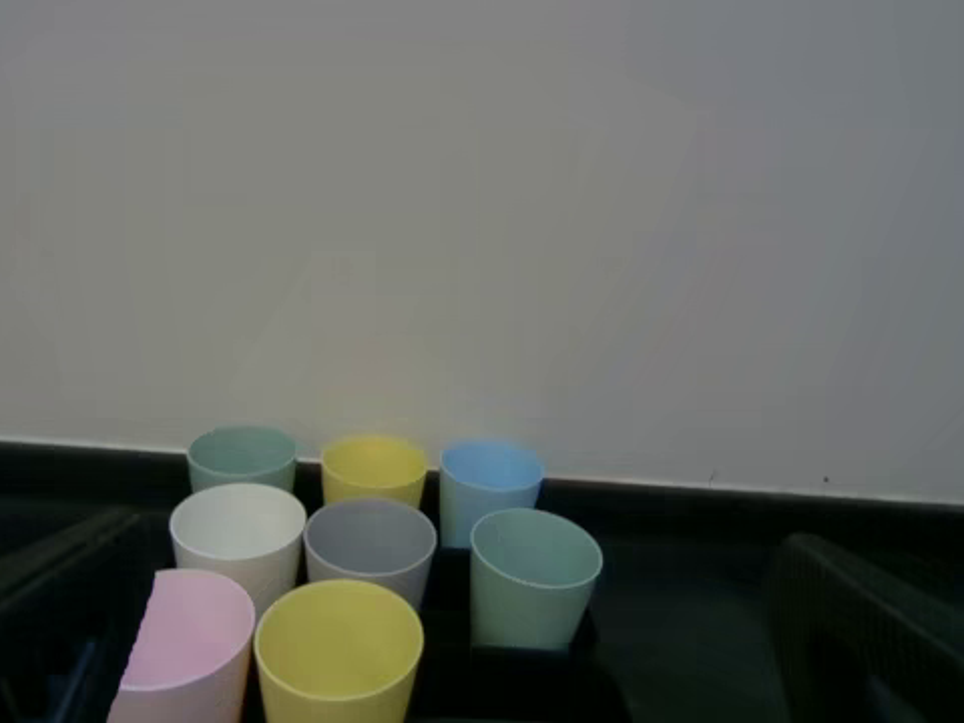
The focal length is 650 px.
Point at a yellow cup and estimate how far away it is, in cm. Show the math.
Pixel: (340, 631)
Endpoints: (256, 651), (420, 651)
Size in the image = 420 - 256 = 164 px
Actual size ~ 7.4 cm
Depth = focal length * actual size / size in the image = 650 * 7.4 / 164 = 29.3 cm
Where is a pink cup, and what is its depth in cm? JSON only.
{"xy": [191, 651], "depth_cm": 32.1}
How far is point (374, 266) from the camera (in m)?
0.476
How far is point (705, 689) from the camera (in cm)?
39.1
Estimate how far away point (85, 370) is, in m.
0.500
